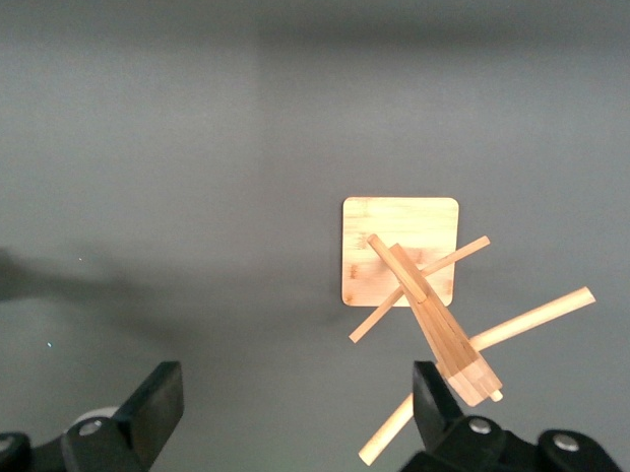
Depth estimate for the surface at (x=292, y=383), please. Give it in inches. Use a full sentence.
From the viewpoint of this photo, the surface at (x=292, y=383) is 24.6in away.

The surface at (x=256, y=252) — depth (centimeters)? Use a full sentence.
The surface at (x=256, y=252) appears at a camera distance of 58.6cm.

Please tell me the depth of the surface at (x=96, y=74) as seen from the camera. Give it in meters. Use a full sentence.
The depth of the surface at (x=96, y=74) is 0.547m.

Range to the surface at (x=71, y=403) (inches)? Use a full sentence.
From where the picture was taken, the surface at (x=71, y=403) is about 25.5in away.

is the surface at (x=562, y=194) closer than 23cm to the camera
no

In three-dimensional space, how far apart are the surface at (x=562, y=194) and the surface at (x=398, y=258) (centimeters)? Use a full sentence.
A string stretched from the surface at (x=562, y=194) to the surface at (x=398, y=258) would measure 26.1cm.

